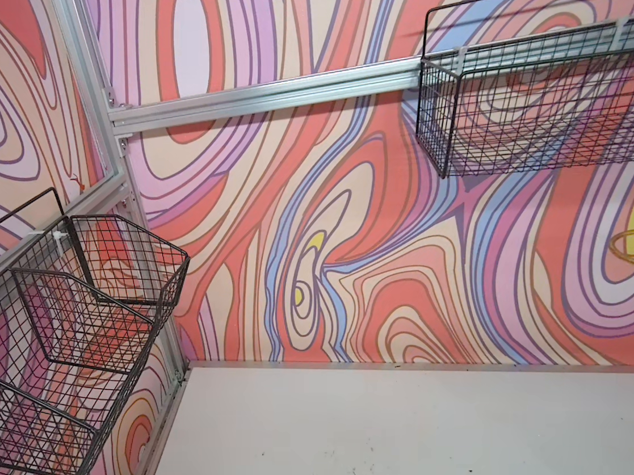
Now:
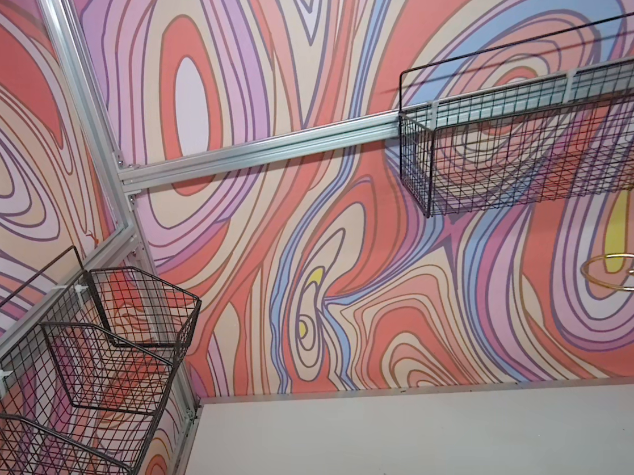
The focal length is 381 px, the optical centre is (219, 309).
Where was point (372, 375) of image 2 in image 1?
[367, 348]
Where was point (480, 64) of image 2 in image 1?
[519, 7]
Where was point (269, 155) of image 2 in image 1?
[275, 101]
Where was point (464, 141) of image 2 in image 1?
[490, 96]
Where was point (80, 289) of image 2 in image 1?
[60, 236]
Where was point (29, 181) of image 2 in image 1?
[5, 111]
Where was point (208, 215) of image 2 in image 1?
[205, 167]
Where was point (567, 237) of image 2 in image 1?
[590, 211]
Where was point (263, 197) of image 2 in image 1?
[266, 149]
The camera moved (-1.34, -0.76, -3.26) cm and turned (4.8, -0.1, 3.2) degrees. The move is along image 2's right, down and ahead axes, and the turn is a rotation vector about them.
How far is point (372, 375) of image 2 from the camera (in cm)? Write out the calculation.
Match in image 1: (367, 348)
Lens distortion: small
Corrected for the turn = (367, 348) rotated by (-4.8, 0.1, -3.2) degrees = (372, 372)
Shift in y = 372 − 375 = -3 px, too small to triangulate
Estimated depth ≈ 75.7 cm
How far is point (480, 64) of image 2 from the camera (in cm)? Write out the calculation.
Match in image 1: (519, 7)
Lens distortion: small, but non-square pixels can throw off triangulation
Estimated depth ≈ 50.9 cm
